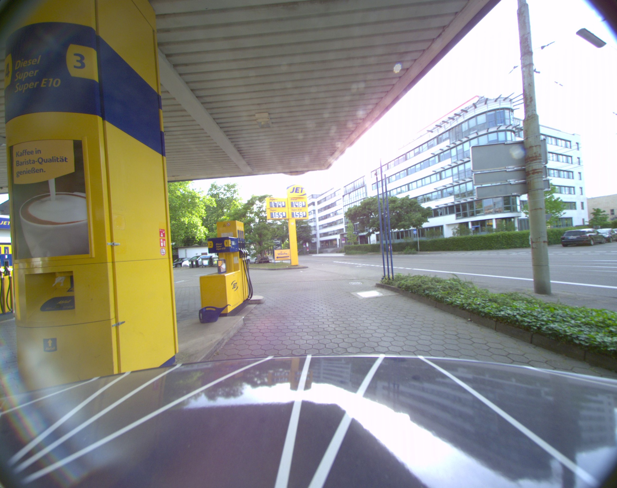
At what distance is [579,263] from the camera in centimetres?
1178

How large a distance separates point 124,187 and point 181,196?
38.8 m

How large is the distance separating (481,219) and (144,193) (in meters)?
40.3

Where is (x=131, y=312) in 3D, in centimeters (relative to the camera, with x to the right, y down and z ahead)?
(-179, 66, 217)

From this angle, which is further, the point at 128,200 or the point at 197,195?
the point at 197,195

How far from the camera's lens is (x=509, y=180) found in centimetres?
621

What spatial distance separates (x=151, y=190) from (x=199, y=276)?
1702cm

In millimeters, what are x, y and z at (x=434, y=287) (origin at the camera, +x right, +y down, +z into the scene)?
(3615, 1189, 6291)

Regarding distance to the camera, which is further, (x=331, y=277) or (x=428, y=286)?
(x=331, y=277)

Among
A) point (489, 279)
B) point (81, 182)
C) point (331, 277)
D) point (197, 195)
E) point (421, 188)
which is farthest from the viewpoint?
point (421, 188)

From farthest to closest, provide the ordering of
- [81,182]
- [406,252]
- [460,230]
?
[460,230], [406,252], [81,182]

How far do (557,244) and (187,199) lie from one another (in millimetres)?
56838

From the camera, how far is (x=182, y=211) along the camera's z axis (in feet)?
113

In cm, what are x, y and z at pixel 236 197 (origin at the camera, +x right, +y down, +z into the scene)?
(-1967, -1292, 5790)

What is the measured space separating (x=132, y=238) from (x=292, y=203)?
1914cm

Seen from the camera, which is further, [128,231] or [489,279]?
[489,279]

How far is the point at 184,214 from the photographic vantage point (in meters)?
34.7

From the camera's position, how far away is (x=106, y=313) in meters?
1.94

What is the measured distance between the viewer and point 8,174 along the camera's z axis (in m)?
1.74

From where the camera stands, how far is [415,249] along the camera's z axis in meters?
30.5

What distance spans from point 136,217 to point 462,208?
1642 inches

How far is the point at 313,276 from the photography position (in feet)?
47.2

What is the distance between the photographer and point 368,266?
1910cm
